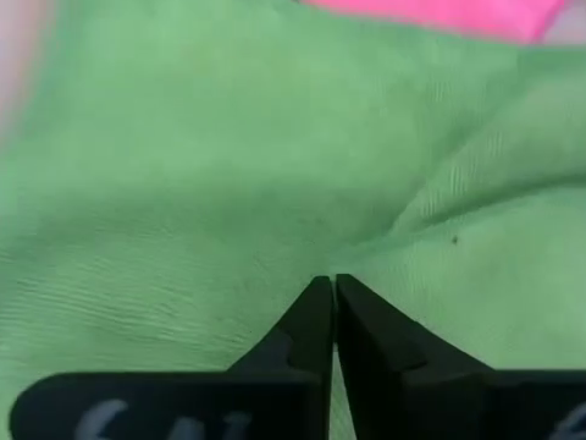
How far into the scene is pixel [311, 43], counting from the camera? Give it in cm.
16.6 cm
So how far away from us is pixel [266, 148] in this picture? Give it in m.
0.154 m
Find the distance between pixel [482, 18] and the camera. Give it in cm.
19.9 cm
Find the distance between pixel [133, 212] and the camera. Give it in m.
0.139 m
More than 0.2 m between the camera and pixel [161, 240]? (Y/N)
N
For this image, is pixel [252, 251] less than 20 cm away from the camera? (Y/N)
Y
